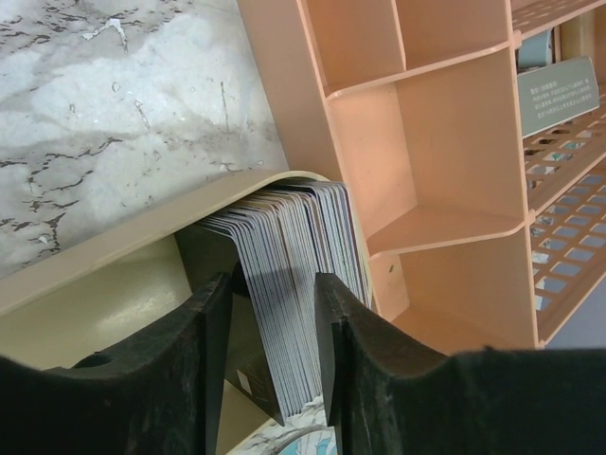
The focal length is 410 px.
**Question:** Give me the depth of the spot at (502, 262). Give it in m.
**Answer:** About 0.213 metres from the camera.

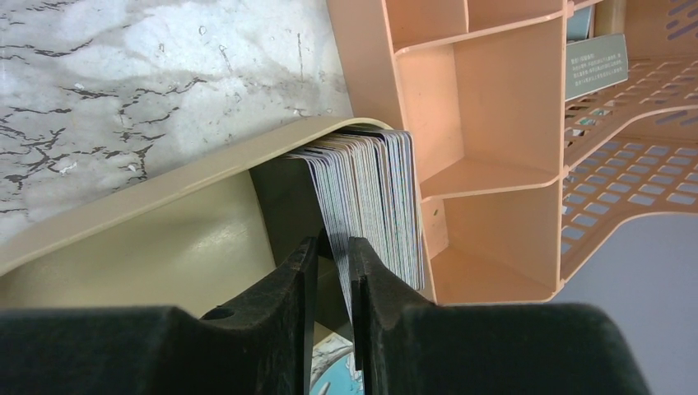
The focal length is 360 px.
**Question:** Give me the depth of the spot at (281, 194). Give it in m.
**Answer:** About 0.159 metres from the camera.

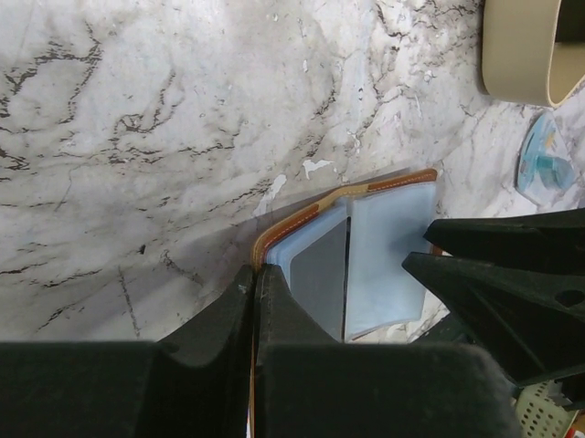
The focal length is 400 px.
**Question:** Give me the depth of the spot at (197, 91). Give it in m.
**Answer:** About 0.134 metres from the camera.

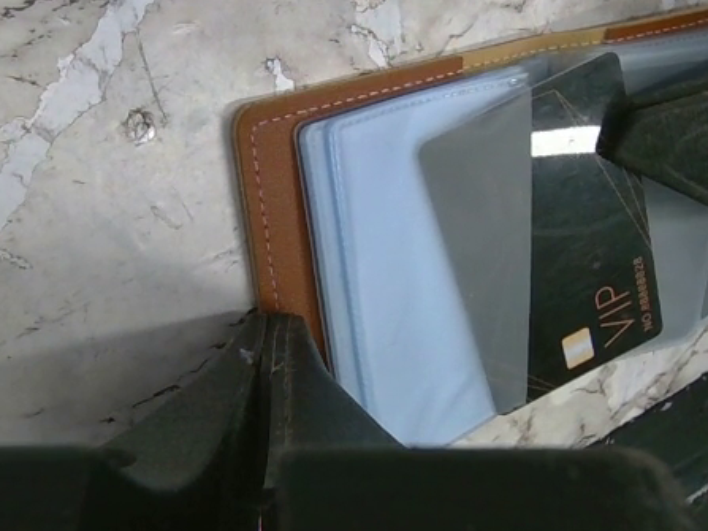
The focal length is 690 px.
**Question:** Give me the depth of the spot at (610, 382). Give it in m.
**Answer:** About 0.250 metres from the camera.

